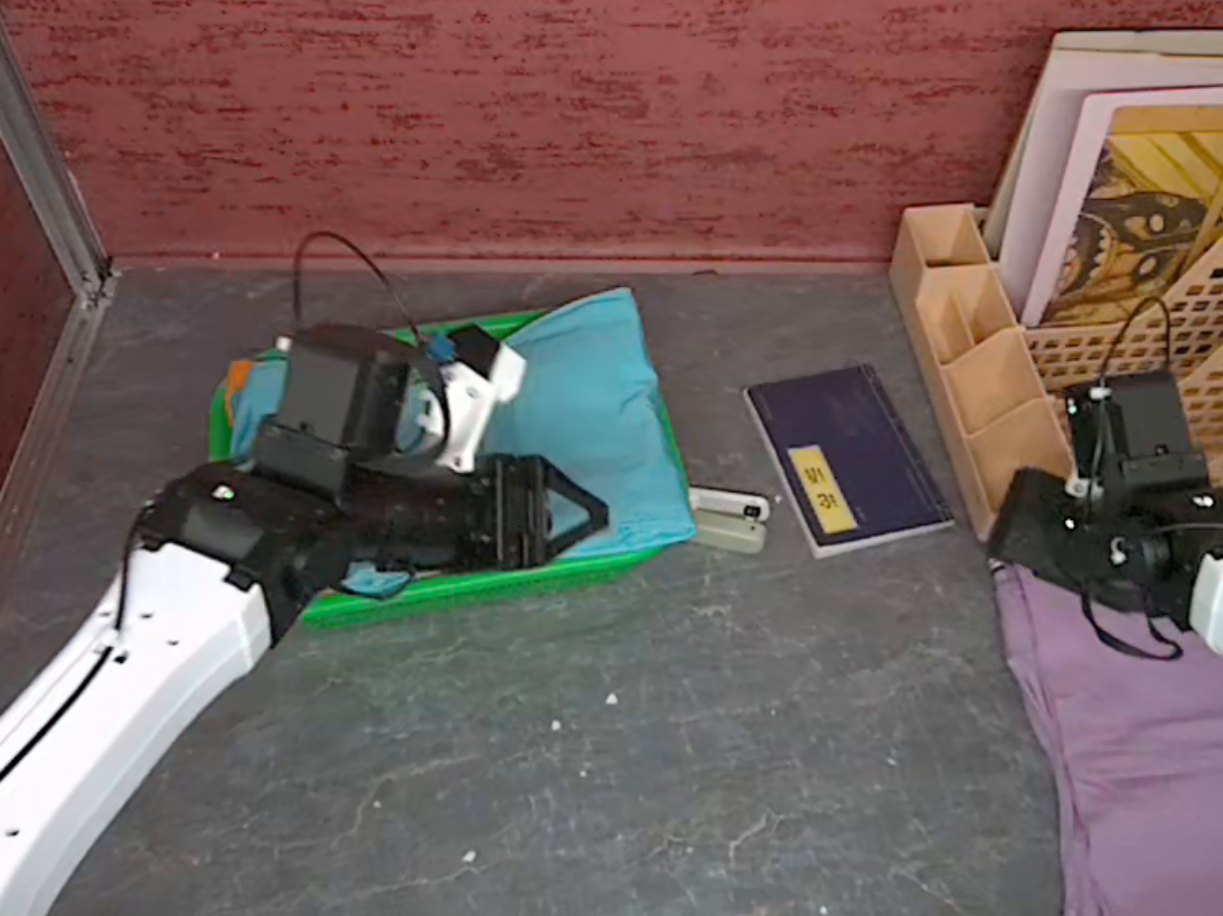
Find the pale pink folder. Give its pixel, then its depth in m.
(1090, 79), 1.000 m
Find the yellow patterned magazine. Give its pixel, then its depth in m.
(1164, 186), 0.996 m
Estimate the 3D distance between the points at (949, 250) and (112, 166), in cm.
83.9
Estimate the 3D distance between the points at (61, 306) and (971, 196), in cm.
94.3
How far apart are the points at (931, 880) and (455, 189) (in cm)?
75.5
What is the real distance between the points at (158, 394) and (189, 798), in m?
0.40
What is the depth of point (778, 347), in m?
1.17
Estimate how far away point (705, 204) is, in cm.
121.0
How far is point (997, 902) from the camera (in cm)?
84.5
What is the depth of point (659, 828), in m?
0.87
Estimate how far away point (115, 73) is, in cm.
109.2
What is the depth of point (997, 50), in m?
1.06
